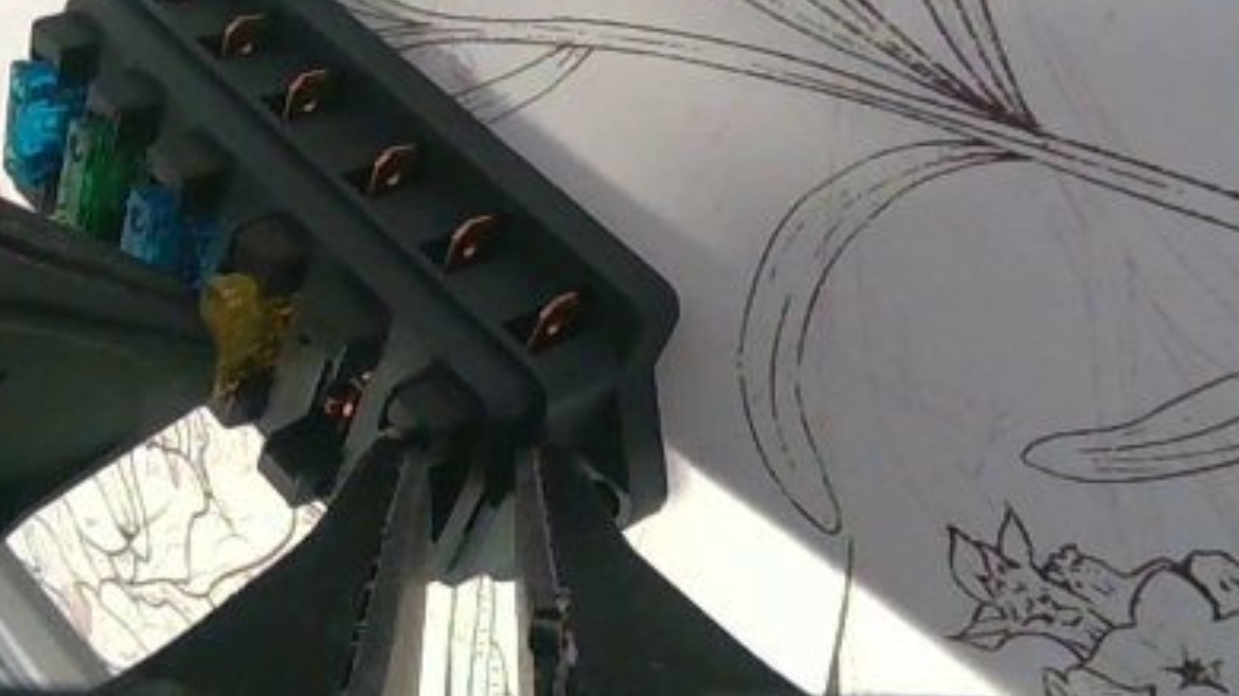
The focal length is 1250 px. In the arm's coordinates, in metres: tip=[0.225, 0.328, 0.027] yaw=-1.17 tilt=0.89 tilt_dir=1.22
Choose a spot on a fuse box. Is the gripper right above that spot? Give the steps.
Fuse box: at (382, 173)
Where the gripper would land: (572, 412)
Offset right in the picture ≈ -0.019 m
Offset up in the picture ≈ 0.032 m
Picture right, in the arm's axes = (cos(yaw), sin(yaw)) = (cos(-1.17), sin(-1.17)) = (0.390, -0.921)
Picture up, in the arm's axes = (-sin(yaw), cos(yaw)) = (0.921, 0.390)
Move = offset right · picture right + offset up · picture up = -0.019 · (0.390, -0.921) + 0.032 · (0.921, 0.390) = (0.022, 0.030) m
Goal = tip + move = (0.225, 0.328) + (0.022, 0.030) = (0.247, 0.358) m
Length of the move = √(0.022² + 0.030²) = 0.037 m
Lined up (within 0.02 m)? 0.037 ≥ 0.02, so no
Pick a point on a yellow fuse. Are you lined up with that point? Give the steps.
Yellow fuse: at (243, 322)
Where the gripper would land: (572, 412)
Offset right in the picture ≈ -0.025 m
Offset up in the picture ≈ 0.015 m
Picture right, in the arm's axes = (cos(yaw), sin(yaw)) = (cos(-1.17), sin(-1.17)) = (0.390, -0.921)
Picture up, in the arm's axes = (-sin(yaw), cos(yaw)) = (0.921, 0.390)
Move = offset right · picture right + offset up · picture up = -0.025 · (0.390, -0.921) + 0.015 · (0.921, 0.390) = (0.004, 0.029) m
Goal = tip + move = (0.225, 0.328) + (0.004, 0.029) = (0.229, 0.357) m
Length of the move = √(0.004² + 0.029²) = 0.029 m
Lined up (within 0.02 m)? 0.029 ≥ 0.02, so no
